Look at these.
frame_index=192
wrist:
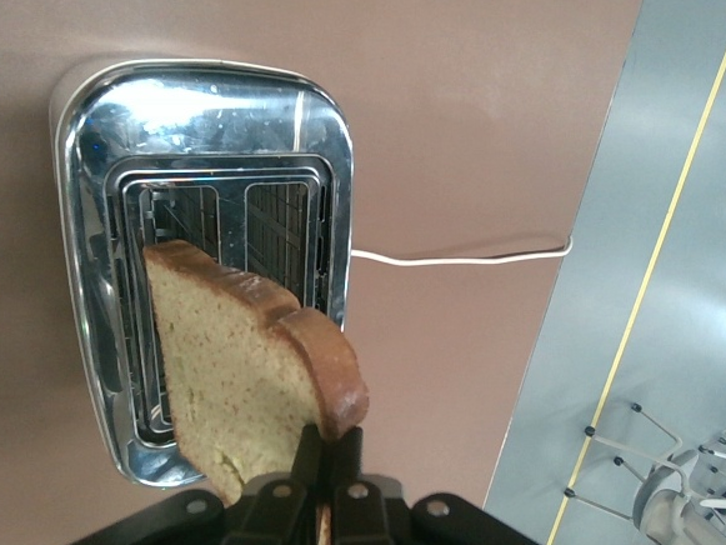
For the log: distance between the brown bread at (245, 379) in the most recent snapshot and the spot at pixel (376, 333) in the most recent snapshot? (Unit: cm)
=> 43.6
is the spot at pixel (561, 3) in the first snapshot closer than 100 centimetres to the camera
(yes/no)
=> yes
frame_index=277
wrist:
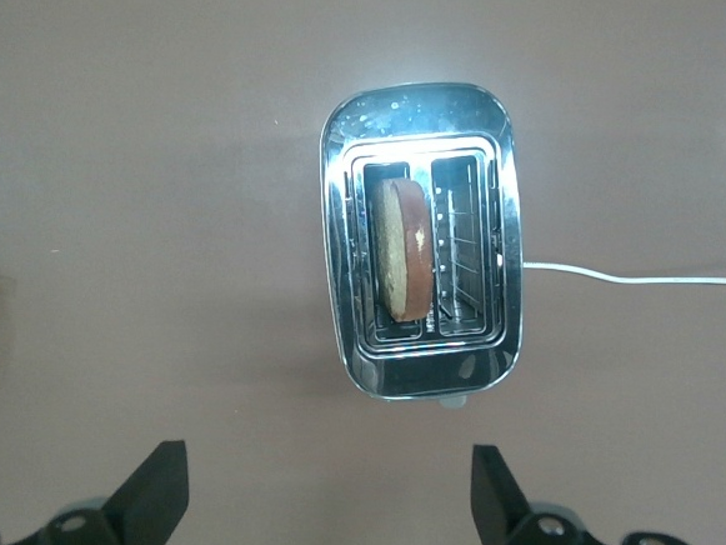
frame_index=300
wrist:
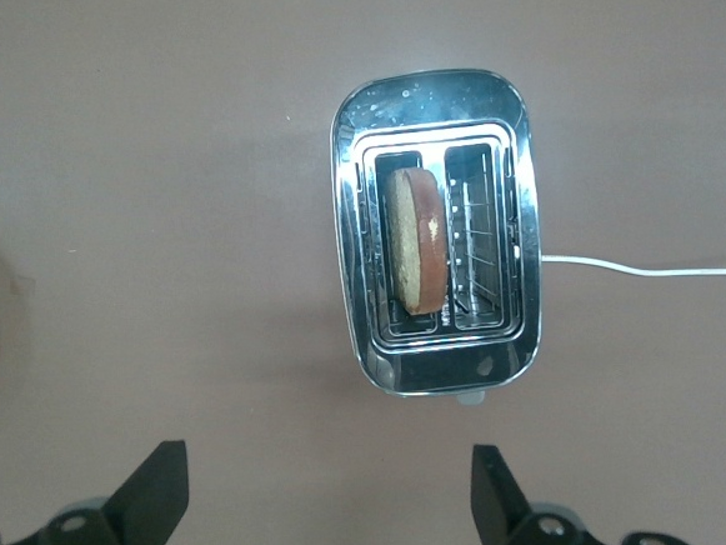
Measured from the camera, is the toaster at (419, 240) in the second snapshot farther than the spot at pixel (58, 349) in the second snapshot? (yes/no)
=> no
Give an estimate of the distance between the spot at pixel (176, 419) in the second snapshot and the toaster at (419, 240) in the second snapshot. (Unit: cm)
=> 41.7
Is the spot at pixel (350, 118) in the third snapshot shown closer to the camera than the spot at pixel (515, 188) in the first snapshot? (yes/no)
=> yes
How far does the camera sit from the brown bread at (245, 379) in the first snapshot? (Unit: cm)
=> 17.1
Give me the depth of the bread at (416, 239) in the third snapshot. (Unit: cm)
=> 31.9
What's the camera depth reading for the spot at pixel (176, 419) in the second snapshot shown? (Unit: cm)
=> 58.0
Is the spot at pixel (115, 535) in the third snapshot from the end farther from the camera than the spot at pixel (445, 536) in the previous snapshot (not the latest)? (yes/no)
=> no
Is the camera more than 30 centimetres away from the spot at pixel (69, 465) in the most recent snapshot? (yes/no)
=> yes
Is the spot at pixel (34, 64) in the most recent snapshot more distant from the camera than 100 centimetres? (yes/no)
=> no
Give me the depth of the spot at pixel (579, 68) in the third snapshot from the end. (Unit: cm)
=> 62.0
